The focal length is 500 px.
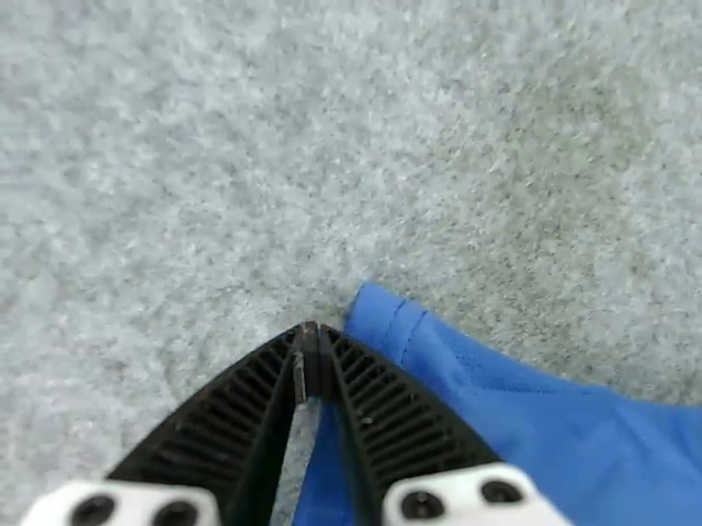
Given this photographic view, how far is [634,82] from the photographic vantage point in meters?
0.136

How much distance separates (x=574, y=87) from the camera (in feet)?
0.435

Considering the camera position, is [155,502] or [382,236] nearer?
[155,502]

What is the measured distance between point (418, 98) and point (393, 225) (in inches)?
1.26

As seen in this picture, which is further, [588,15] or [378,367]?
[588,15]

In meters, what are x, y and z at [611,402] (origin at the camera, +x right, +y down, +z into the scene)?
(0.082, 0.044, 0.151)

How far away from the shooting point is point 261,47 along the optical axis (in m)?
0.113

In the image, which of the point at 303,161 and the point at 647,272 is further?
the point at 647,272

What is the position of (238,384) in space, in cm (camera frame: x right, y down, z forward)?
(-2.0, 2.6, 10.2)

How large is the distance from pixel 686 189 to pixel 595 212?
31 mm

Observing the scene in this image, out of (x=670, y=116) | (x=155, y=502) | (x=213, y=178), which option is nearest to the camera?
(x=155, y=502)

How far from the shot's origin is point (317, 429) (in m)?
0.134

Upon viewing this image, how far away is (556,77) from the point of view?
0.131 metres

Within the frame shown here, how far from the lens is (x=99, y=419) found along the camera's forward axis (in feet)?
0.403

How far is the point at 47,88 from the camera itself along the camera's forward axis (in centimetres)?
10.5

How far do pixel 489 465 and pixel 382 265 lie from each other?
2.39 inches

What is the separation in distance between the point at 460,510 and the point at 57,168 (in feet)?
0.339

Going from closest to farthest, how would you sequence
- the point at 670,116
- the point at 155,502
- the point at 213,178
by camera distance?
the point at 155,502 → the point at 213,178 → the point at 670,116

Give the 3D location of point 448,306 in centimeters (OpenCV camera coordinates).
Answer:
(3.0, 1.4, 13.9)

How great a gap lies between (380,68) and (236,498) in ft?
0.316

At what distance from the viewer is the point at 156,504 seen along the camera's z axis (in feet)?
0.232

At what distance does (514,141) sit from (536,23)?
29 mm

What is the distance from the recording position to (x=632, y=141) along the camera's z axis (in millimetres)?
141
